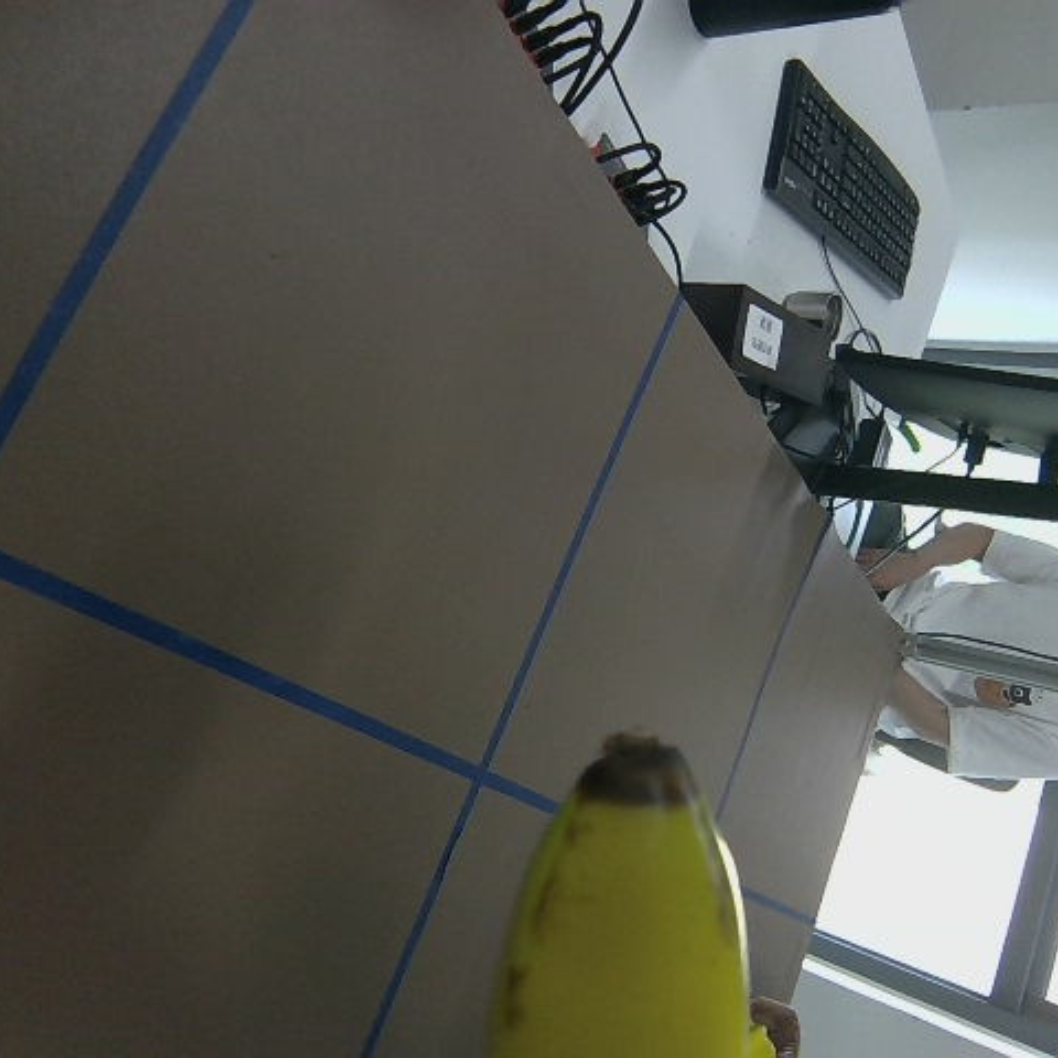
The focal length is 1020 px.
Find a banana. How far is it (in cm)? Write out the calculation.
Location: (624, 948)
Edges: (521, 895), (739, 895)
Size in the image = 739 - 521 = 218 px
Actual size ≈ 3.0 cm
Distance from the camera = focal length · actual size / size in the image = 1020 · 3.0 / 218 = 14.0 cm
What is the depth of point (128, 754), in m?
0.481
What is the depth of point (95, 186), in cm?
42.6
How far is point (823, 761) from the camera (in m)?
1.235
